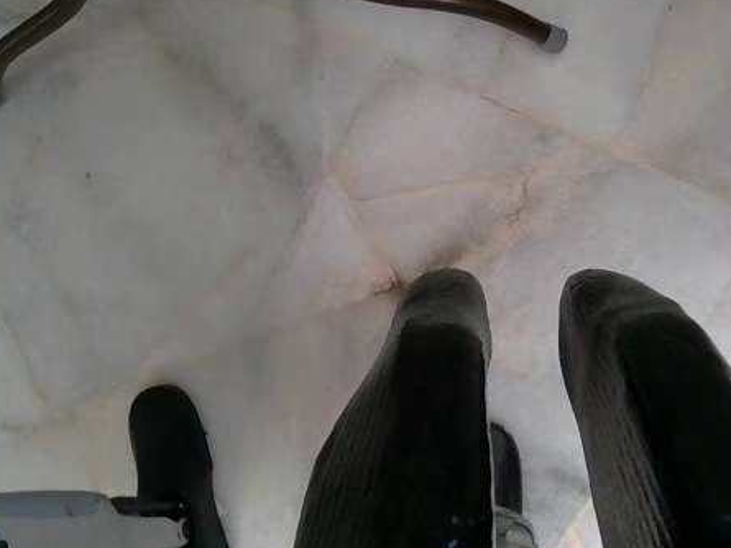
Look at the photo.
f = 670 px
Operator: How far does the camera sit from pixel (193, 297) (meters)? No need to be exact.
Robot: About 0.71 meters
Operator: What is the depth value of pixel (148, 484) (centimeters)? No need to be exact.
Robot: About 66 centimeters
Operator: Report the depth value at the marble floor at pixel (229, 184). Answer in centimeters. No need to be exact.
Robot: About 72 centimeters
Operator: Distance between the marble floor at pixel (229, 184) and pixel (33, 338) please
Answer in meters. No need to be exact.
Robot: About 0.26 meters
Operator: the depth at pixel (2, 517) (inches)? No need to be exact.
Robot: About 15 inches
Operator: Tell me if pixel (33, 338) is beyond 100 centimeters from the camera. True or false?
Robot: False
